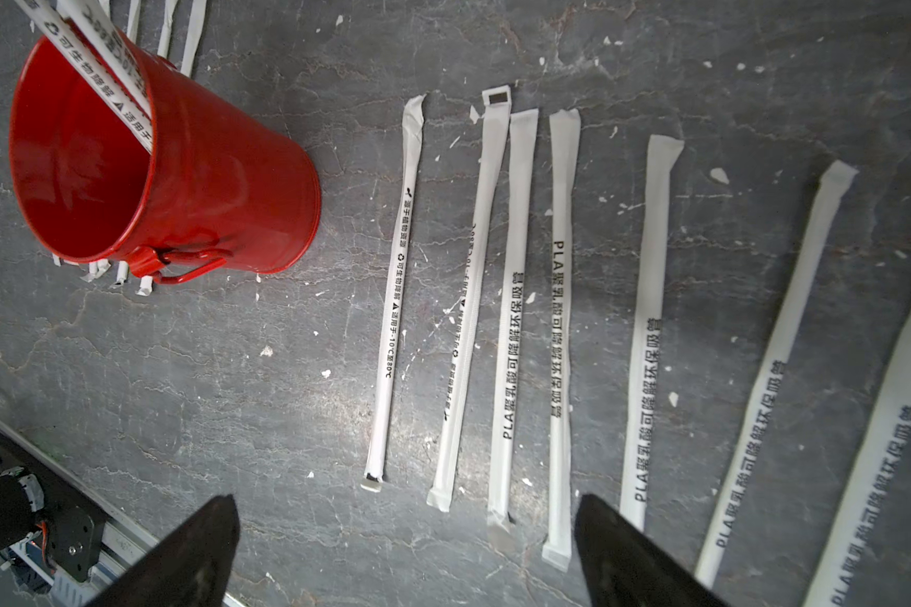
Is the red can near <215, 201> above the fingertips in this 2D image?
Yes
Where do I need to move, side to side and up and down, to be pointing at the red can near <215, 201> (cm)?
Left: 9.4 centimetres, then up: 5.7 centimetres
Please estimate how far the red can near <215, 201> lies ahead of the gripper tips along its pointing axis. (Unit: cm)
Approximately 10.6 centimetres
